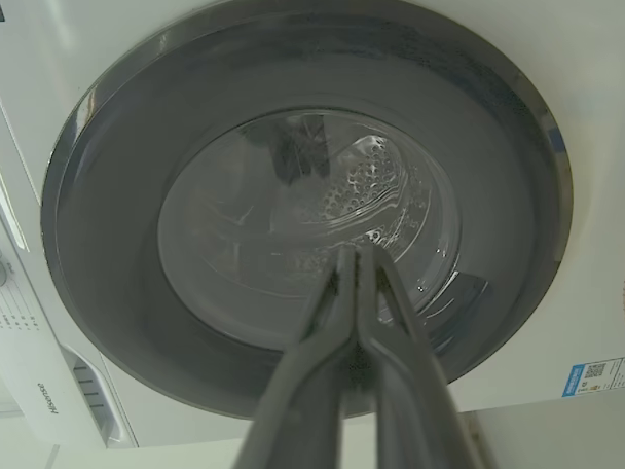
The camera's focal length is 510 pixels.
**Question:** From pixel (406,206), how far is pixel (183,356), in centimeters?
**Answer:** roughly 28 centimeters

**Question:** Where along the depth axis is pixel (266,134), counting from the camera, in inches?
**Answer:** roughly 19 inches

